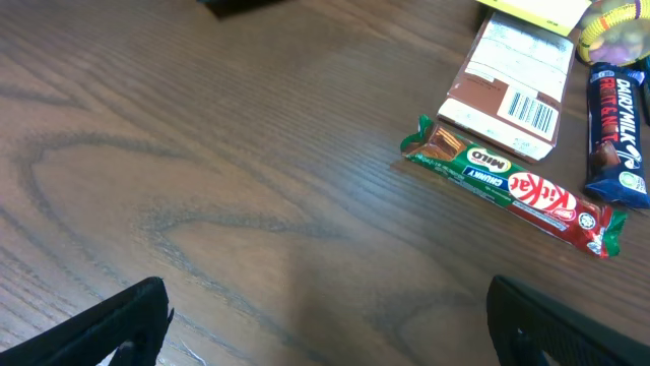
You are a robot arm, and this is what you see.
Would you say the blue wrapper located at (616,177) is less than 90 mm from the gripper's fingertips?
(1) No (2) Yes
(1)
